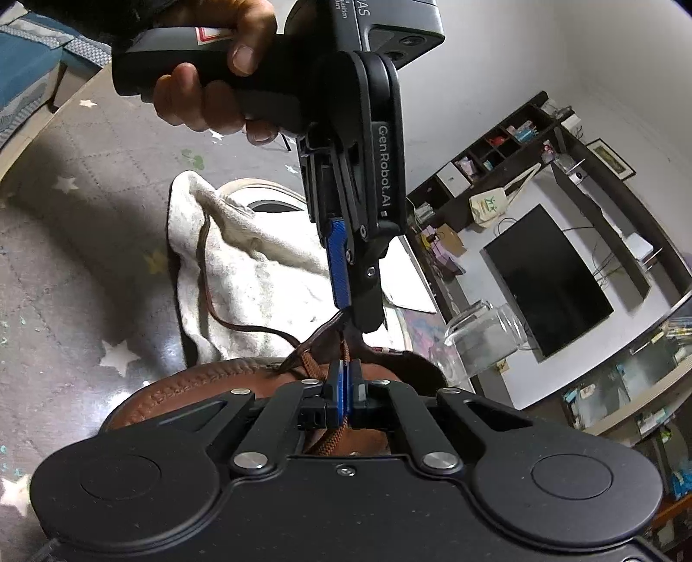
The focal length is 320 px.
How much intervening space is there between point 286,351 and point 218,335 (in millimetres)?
66

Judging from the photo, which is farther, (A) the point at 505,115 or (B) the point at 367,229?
(A) the point at 505,115

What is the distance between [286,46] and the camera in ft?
0.432

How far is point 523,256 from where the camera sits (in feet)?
7.276

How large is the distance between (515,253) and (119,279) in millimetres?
2565

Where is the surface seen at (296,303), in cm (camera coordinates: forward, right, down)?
(32.4, -5.0, 1.6)

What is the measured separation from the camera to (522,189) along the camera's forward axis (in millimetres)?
2314

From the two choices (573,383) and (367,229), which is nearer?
(367,229)

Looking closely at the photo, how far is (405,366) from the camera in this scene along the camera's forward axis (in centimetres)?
26.7

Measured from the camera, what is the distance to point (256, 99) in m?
0.139

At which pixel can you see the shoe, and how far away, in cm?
(195, 389), 14.5 cm

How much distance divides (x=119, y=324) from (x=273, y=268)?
17.6cm

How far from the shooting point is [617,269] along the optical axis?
1689 millimetres

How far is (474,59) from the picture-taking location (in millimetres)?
1770

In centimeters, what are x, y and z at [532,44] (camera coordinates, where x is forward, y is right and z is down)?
(163.3, 142.4, -187.4)

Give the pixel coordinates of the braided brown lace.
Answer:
(331, 443)

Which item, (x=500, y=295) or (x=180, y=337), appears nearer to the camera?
(x=180, y=337)

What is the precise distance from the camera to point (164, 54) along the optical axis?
112 mm

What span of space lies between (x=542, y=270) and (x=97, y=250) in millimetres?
2504
